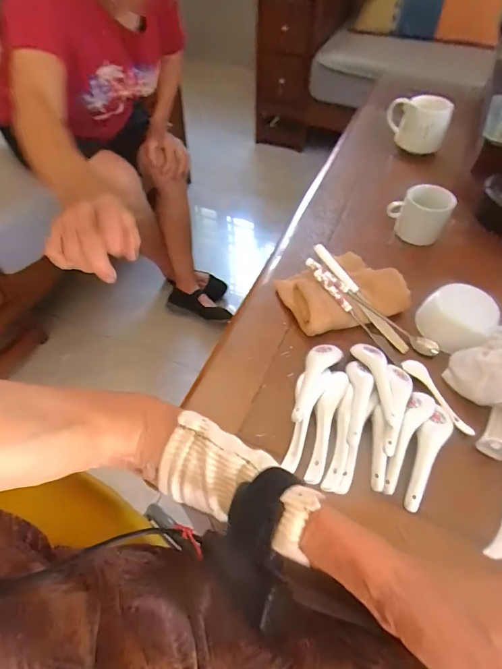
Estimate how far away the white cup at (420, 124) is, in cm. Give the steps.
Opposite edges: (386, 115), (452, 115)
Actual size ≈ 13.6 cm
Apparent size = 452 - 386 = 66 px
Focal length ≈ 380 px
Depth = focal length * actual size / apparent size = 380 * 13.6 / 66 = 78.3 cm
